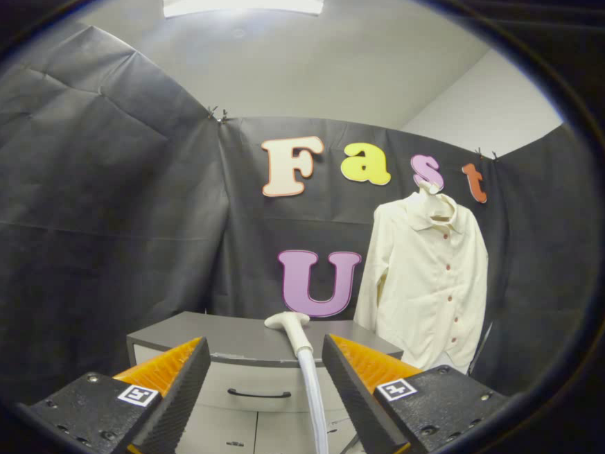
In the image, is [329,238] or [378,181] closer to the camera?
[329,238]

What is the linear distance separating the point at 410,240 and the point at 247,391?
21.61 inches

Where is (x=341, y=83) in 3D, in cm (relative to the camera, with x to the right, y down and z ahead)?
(44.7, -162.9, 179.7)

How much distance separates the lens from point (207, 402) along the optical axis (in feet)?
0.908

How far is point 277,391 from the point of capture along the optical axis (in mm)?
300

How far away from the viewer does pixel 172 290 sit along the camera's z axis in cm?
54.6

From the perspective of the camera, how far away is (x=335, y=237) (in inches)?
34.22

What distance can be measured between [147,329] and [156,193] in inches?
17.42

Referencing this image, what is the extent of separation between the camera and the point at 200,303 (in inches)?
25.67

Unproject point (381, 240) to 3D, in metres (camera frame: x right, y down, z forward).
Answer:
(0.201, 0.035, 0.552)

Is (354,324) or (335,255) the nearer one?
(354,324)

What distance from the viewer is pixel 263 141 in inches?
38.19

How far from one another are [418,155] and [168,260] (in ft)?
4.119

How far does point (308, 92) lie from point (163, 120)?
180.0 cm

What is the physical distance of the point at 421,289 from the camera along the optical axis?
0.506 meters

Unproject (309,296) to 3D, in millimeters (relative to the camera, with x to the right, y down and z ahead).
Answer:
(31, 294, 811)

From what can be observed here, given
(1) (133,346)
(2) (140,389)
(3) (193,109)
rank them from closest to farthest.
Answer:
(2) (140,389)
(1) (133,346)
(3) (193,109)

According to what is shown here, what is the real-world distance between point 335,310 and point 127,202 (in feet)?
2.616

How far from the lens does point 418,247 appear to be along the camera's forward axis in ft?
1.798

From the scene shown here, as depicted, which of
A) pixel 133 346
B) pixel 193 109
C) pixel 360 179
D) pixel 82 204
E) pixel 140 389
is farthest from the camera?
pixel 360 179

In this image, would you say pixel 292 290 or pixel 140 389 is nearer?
pixel 140 389

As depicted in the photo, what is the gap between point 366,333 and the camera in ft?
1.530

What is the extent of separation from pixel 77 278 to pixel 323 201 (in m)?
0.869
